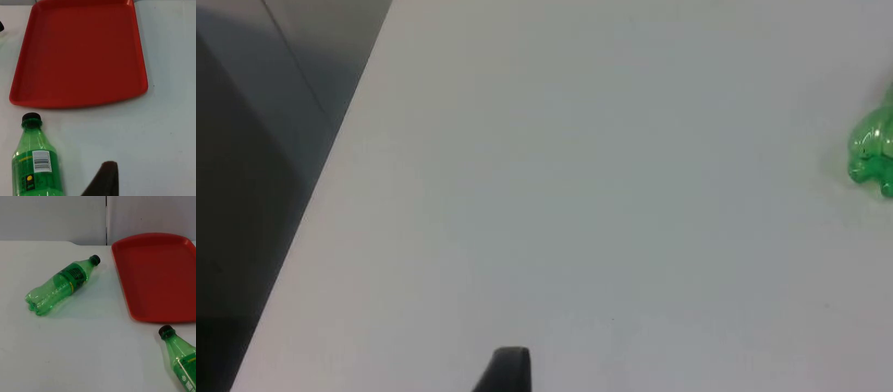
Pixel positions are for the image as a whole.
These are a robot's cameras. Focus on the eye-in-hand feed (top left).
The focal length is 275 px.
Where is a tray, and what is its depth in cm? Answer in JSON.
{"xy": [78, 47], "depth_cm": 61.6}
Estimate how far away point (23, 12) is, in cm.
71.8
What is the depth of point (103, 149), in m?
0.446
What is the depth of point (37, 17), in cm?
69.3
